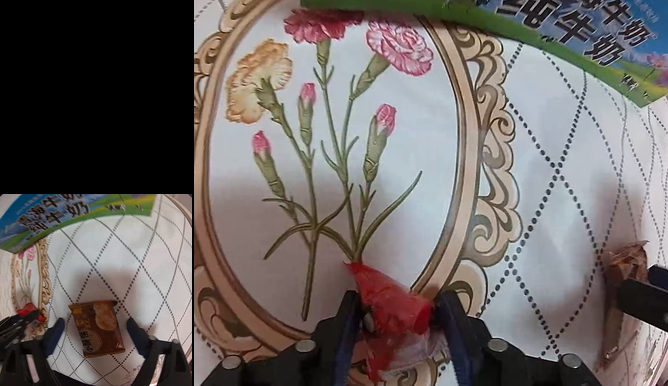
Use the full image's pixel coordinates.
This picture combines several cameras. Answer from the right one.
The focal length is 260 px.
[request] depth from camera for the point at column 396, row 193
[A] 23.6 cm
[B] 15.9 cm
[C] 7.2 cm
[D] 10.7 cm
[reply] D
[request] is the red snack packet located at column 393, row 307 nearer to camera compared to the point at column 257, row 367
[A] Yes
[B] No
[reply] B
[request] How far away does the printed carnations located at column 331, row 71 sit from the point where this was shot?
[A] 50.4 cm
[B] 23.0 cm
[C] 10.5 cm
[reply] C
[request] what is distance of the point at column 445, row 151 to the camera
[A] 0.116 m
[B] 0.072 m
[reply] A
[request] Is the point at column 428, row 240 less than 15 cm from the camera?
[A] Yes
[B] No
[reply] A
